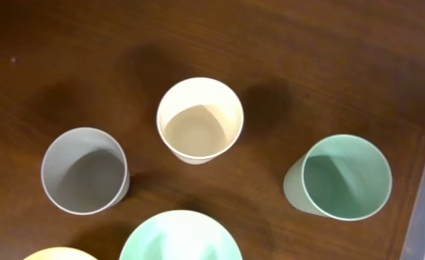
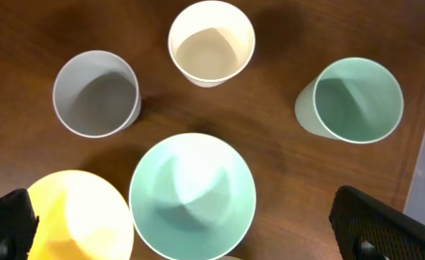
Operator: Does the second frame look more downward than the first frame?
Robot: yes
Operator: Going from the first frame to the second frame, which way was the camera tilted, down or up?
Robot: down
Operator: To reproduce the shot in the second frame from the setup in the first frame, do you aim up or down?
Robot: down
